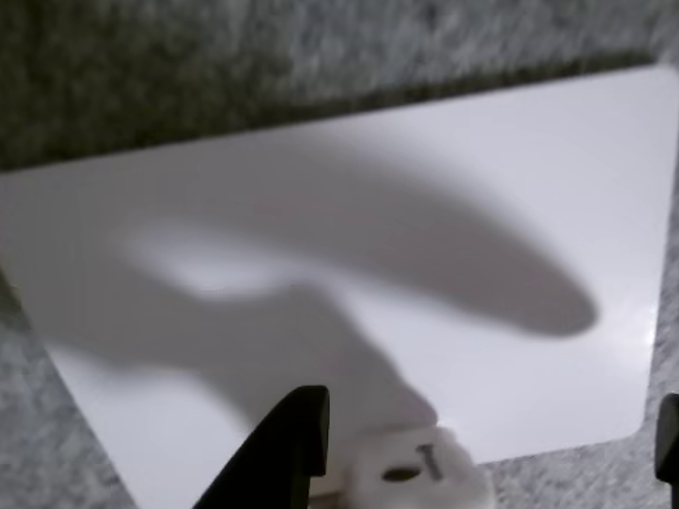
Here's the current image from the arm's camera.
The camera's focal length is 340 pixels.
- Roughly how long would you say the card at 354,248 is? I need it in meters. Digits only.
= 0.185
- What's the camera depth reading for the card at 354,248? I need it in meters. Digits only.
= 0.096
